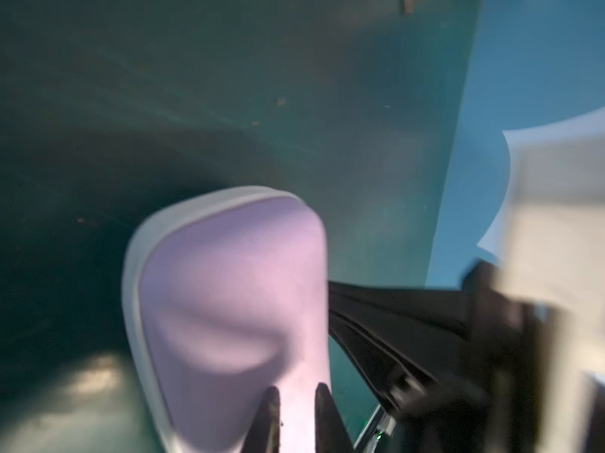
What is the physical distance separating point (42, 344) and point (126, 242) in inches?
1.33

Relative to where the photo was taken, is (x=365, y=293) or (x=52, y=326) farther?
(x=365, y=293)

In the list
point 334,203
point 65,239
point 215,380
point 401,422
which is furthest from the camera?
point 334,203

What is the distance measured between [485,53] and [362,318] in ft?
1.923

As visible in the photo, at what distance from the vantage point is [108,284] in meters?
0.080

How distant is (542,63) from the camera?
1.512 feet

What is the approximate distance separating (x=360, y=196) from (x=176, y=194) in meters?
0.156

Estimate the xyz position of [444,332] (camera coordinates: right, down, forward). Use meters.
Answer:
(0.063, 0.044, 0.111)

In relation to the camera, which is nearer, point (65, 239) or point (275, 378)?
point (65, 239)

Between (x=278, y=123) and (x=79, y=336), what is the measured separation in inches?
4.34

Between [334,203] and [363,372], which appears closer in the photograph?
[363,372]

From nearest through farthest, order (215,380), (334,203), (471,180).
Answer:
(215,380)
(334,203)
(471,180)

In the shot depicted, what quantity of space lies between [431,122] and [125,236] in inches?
14.78

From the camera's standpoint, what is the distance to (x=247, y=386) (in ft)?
0.324

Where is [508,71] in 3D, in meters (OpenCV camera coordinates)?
(0.373, -0.263, 0.481)

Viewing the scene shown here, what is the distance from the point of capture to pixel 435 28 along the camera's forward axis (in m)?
0.285

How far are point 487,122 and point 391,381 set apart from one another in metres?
0.553

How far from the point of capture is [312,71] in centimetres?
13.9

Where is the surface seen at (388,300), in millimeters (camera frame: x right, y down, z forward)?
(43, 35, 125)

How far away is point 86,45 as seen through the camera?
2.64 inches

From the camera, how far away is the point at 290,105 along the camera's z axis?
0.429ft

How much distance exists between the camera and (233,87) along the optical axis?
0.103 metres

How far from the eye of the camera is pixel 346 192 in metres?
0.196
